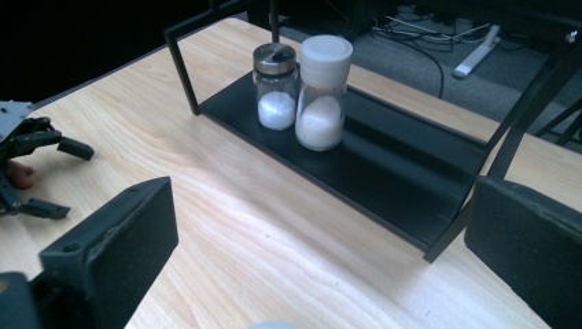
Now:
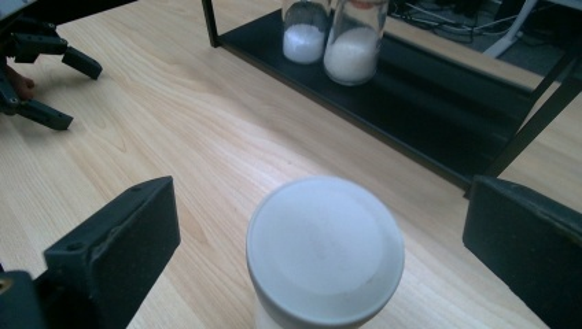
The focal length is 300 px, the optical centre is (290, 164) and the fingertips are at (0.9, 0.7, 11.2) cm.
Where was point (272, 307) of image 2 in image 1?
out of view
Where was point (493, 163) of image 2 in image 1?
[451, 226]
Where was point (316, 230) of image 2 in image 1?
out of view
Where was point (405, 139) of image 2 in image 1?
[370, 204]
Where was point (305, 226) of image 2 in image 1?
out of view
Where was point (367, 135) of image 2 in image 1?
[337, 200]
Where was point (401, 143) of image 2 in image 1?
[367, 209]
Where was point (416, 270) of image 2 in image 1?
out of view
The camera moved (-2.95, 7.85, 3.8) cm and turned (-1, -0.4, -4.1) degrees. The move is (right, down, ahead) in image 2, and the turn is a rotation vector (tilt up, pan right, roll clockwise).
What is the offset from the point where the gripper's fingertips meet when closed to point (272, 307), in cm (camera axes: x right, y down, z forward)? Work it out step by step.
In image 1: out of view, so can't triangulate
Depth by eye: about 10.8 cm
Right of the camera = (x - centre x) * depth / focal length = (272 - 290) * 10.8 / 300 = -0.6 cm
Down from the camera = (y - centre y) * depth / focal length = (307 - 164) * 10.8 / 300 = 5.1 cm
Offset = (right, down, depth) - fingertips = (-0.6, 5.1, 10.8) - (0.9, 0.7, 11.2) = (-1.5, 4.4, -0.4) cm
Would closing now pinch that exact spot? no
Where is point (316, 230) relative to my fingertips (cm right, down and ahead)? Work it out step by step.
In image 1: out of view, so can't triangulate
Depth by eye: about 12.0 cm
Right of the camera = (x - centre x) * depth / focal length = (316 - 290) * 12.0 / 300 = 1.0 cm
Down from the camera = (y - centre y) * depth / focal length = (230 - 164) * 12.0 / 300 = 2.6 cm
Offset = (right, down, depth) - fingertips = (1.0, 2.6, 12.0) - (0.9, 0.7, 11.2) = (0.1, 1.9, 0.8) cm
Would closing now pinch that exact spot? no
